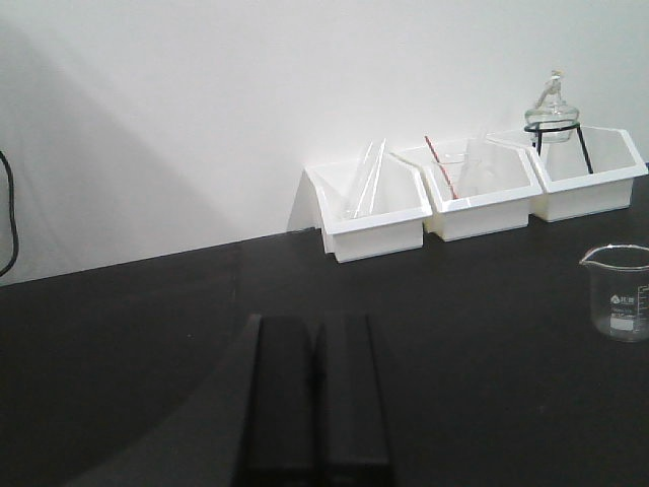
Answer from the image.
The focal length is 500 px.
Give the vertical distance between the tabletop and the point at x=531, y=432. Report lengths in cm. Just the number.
0

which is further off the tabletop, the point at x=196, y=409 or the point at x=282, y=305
point at x=196, y=409

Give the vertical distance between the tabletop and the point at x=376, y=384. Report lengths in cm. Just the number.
22

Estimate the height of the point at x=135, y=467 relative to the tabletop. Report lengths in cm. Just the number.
23

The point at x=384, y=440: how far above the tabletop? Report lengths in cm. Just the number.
22

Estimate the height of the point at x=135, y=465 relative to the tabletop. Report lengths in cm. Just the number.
23

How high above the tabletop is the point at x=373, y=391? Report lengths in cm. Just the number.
22

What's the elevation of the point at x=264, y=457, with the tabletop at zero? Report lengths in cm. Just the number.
22

